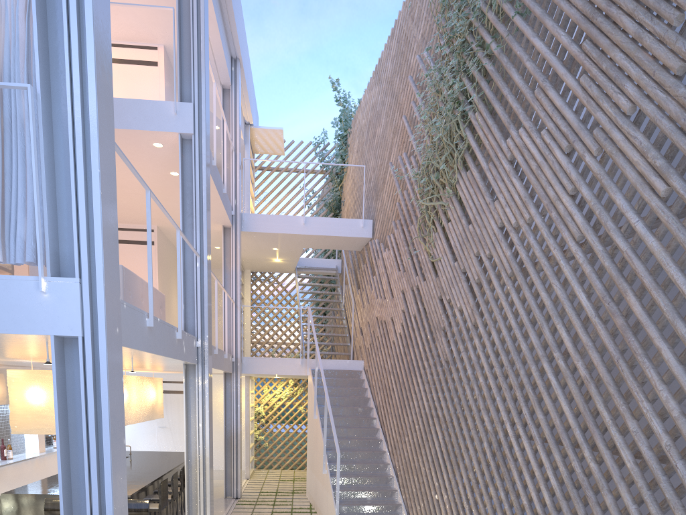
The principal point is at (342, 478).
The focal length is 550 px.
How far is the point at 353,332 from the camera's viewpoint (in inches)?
237

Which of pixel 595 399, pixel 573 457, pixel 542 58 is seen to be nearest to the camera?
pixel 595 399

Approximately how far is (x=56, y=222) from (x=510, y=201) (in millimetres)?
1948

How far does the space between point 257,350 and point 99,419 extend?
5.80 meters

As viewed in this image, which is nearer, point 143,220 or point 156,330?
point 156,330

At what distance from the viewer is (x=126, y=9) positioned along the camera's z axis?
3.94 metres

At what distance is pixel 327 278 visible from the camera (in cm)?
683

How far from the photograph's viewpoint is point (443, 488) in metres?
3.42

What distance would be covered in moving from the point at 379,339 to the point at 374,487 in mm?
1415

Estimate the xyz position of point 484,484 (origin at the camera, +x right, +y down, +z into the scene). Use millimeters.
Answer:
(735, 27, 2872)

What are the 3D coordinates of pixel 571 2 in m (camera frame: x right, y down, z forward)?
(0.88, -1.84, 2.13)

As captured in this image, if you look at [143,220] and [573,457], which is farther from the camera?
[143,220]

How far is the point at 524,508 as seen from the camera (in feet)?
8.45

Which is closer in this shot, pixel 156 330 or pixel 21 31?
pixel 21 31

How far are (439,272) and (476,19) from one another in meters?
1.27

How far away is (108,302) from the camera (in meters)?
1.65

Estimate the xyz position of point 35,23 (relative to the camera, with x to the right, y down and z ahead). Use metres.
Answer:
(-0.83, -1.23, 1.49)

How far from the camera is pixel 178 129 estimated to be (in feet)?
10.6

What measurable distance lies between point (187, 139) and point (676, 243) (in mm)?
2868

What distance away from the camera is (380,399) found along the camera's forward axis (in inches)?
194

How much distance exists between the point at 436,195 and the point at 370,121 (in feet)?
9.76

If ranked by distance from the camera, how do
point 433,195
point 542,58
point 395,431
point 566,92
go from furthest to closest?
1. point 395,431
2. point 433,195
3. point 542,58
4. point 566,92

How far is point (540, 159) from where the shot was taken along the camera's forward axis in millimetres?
2311
